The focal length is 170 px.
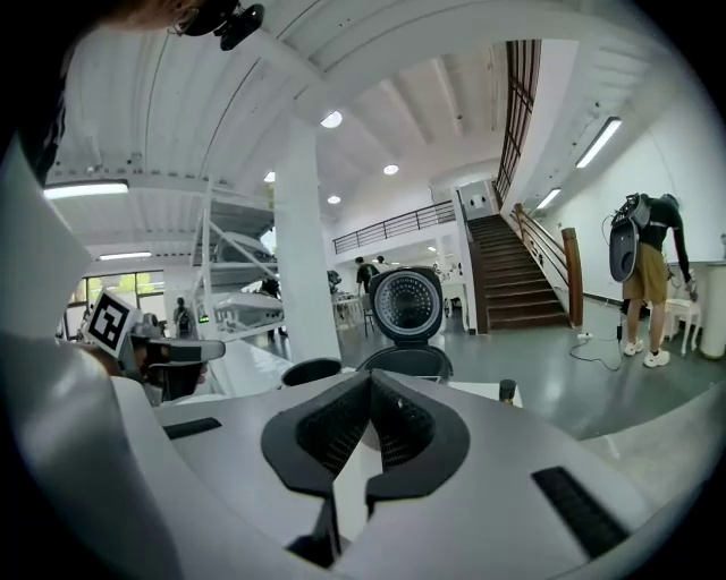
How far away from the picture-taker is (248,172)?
1.561 meters

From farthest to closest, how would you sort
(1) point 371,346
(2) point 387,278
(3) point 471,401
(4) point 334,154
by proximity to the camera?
1. (4) point 334,154
2. (1) point 371,346
3. (2) point 387,278
4. (3) point 471,401

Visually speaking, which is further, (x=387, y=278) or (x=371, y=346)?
(x=371, y=346)

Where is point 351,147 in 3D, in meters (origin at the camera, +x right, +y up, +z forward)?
(-0.621, 4.324, 4.355)

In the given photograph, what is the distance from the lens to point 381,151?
464.4 cm

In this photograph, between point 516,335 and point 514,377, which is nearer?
point 514,377

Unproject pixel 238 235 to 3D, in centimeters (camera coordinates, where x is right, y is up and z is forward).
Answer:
(-88.0, 35.7, 94.4)

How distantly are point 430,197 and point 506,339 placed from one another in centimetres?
530.8

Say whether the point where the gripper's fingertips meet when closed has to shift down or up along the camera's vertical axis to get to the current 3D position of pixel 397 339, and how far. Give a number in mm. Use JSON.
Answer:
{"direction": "down", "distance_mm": 135}

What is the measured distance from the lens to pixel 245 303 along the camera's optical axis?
929mm

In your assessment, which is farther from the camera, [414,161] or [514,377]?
[414,161]

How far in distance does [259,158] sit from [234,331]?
181.1 centimetres

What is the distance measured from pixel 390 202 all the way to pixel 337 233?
9.044 feet

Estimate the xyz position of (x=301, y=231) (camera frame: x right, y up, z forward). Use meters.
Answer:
(-0.447, 0.365, 1.016)

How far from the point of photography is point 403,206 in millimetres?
5943

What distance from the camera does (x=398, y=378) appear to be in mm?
93

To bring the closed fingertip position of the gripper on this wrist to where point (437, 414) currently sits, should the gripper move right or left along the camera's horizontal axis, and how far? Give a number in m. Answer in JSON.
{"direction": "right", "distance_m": 0.034}

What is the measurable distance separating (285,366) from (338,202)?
7.162 meters

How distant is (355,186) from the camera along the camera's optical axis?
21.071 feet

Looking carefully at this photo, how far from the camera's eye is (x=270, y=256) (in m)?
1.158

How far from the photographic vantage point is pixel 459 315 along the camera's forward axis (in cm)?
320.3

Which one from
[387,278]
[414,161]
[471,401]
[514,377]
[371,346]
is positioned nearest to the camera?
[471,401]

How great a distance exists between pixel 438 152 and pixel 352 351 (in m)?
6.438

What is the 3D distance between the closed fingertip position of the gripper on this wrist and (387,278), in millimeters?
504

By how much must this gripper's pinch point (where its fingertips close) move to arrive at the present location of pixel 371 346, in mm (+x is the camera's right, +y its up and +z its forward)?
(10, -876, 2581)

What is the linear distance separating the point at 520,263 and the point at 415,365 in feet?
11.843

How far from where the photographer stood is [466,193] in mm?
5050
